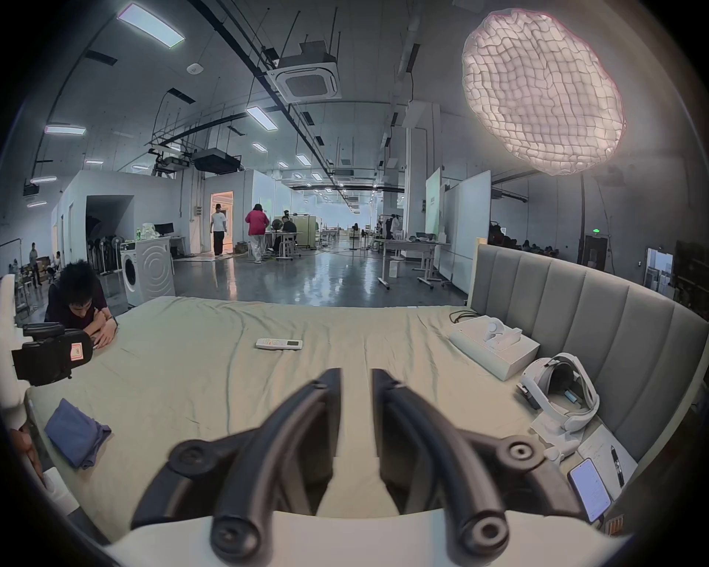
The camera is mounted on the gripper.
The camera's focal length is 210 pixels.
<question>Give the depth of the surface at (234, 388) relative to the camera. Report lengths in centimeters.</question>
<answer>Close to 43.7 cm.</answer>
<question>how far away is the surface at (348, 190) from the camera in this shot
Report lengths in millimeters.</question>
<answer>Its depth is about 6714 mm.</answer>
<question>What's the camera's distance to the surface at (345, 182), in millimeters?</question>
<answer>Somewhere near 6987 mm.</answer>
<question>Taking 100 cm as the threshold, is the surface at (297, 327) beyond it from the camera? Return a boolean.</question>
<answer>False</answer>
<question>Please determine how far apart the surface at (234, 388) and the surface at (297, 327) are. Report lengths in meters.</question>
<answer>I get 0.387 m.</answer>
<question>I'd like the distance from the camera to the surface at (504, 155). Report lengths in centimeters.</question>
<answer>About 499.0 cm from the camera.</answer>
